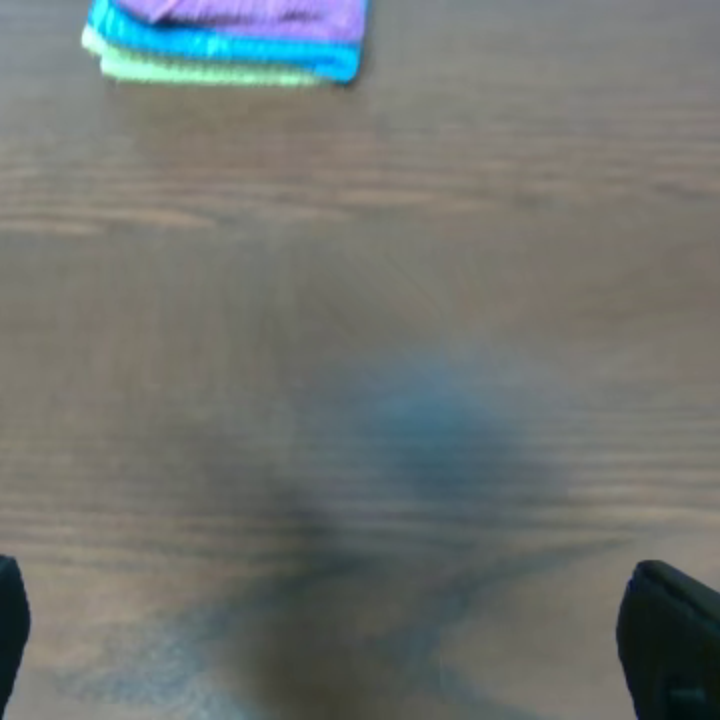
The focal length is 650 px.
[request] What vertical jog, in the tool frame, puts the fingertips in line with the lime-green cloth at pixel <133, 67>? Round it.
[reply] 6 cm up.
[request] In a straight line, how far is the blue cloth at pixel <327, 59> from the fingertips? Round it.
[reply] About 36 cm.
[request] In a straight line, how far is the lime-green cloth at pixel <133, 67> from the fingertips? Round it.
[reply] About 39 cm.
